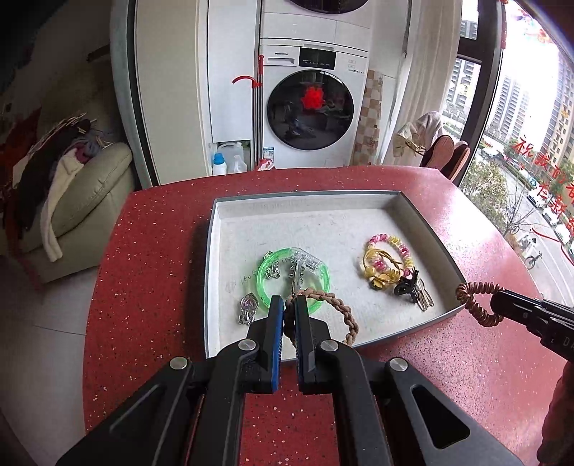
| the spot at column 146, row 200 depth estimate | 13.2 inches |
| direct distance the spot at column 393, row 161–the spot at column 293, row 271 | 42.7 inches |
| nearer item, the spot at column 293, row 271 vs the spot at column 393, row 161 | the spot at column 293, row 271 |
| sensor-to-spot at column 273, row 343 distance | 3.1 inches |
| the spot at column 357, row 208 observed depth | 13.1 inches |
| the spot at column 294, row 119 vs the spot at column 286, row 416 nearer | the spot at column 286, row 416 |
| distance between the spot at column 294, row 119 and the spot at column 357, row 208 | 38.7 inches |
